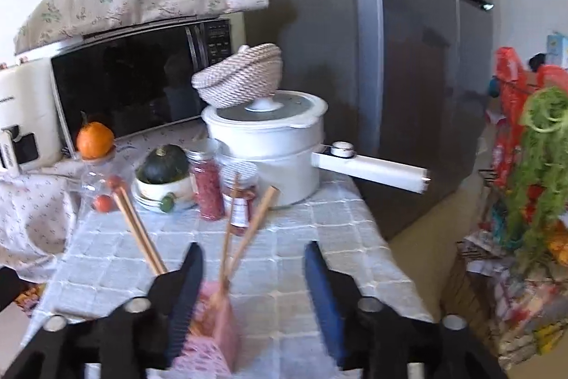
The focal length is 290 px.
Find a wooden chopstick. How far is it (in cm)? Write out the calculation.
Location: (271, 192)
Endpoints: (225, 277), (274, 187)
Apparent size = √((274 − 225)² + (277 − 187)²) = 102 px
Actual size ≈ 10.4 cm
Depth = focal length × actual size ÷ apparent size = 290 × 10.4 ÷ 102 = 29.6 cm
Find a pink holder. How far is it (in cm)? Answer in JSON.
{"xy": [212, 354], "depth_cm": 25.4}
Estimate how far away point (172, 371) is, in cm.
29.0
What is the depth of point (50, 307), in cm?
36.2
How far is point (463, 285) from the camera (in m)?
0.481
